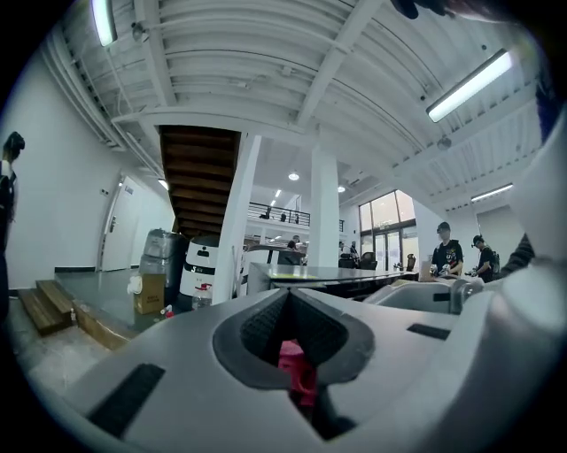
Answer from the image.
Q1. Camera-to-surface at [322, 128] range, in metres? Return JSON.
A1. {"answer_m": 1.58}

Q2. Camera-to-surface at [213, 208] range, in metres? Return JSON.
A2. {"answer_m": 2.48}

Q3. Camera-to-surface at [253, 120] range, in metres? Return JSON.
A3. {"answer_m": 1.33}

Q4. Camera-to-surface at [353, 131] range, in metres? Return JSON.
A4. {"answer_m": 1.56}

Q5. Camera-to-surface at [378, 152] range, in metres? Return JSON.
A5. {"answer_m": 1.81}

Q6. Camera-to-surface at [174, 308] range, in metres? Return JSON.
A6. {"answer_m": 1.28}

Q7. If I'm looking through this camera, how far away is the surface at [231, 197], in metres? Return JSON.
A7. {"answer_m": 1.30}

